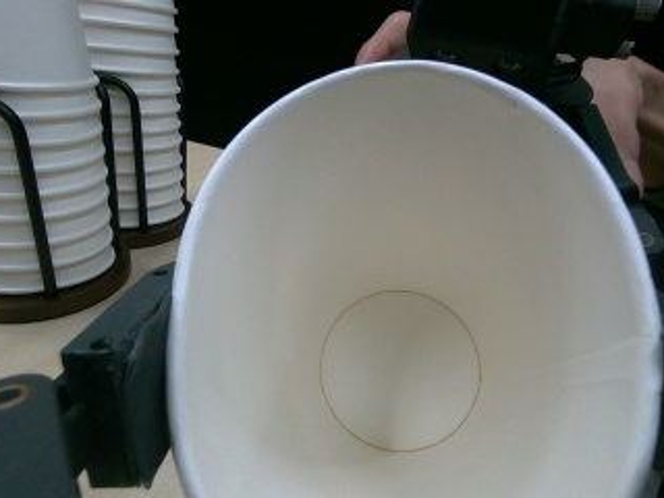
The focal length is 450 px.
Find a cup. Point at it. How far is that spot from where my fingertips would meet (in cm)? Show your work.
Where the fingertips would meet: at (382, 279), depth: about 11.4 cm
Cup: at (403, 258), depth: about 12.8 cm
Ahead = object depth - fingertip depth = 12.8 - 11.4 = 1.4 cm
Right of the fingertips: about 0.7 cm
Down from the fingertips: about -0.5 cm
Distance = sqrt(ahead^2 + right^2 + down^2) = sqrt(1.4^2 + 0.7^2 + (-0.5)^2) = 1.6 cm
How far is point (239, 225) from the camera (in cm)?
8.9
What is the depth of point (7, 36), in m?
0.22
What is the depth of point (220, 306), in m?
0.09
